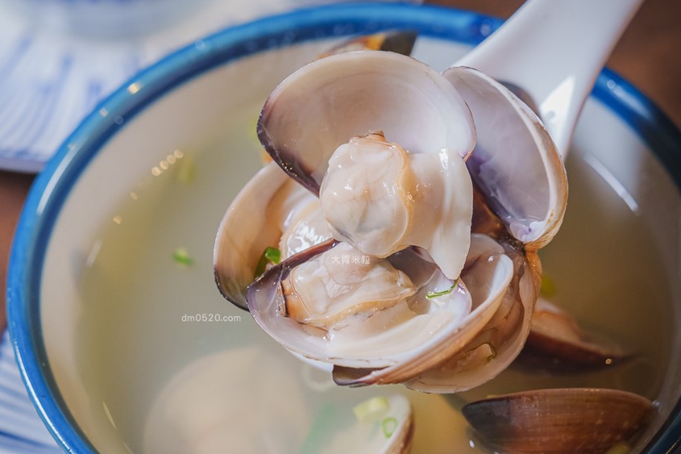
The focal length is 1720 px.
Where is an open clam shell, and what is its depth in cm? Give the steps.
Position in the image: (363, 339)
Endpoints: (255, 317), (467, 314)
Apparent size = √((467 − 255)² + (317 − 314)²) = 212 px
Real size ≈ 3.8 cm
Distance from the camera = focal length × real size ÷ apparent size = 1720 × 3.8 ÷ 212 = 30.8 cm
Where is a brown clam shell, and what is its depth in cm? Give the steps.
Position in the image: (557, 425)
Endpoints: (472, 430), (646, 420)
Apparent size = √((646 − 472)² + (430 − 420)²) = 174 px
Real size ≈ 3.1 cm
Distance from the camera = focal length × real size ÷ apparent size = 1720 × 3.1 ÷ 174 = 30.6 cm
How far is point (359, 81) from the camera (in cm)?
31.2
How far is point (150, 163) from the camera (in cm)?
36.0
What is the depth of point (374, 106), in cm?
31.7
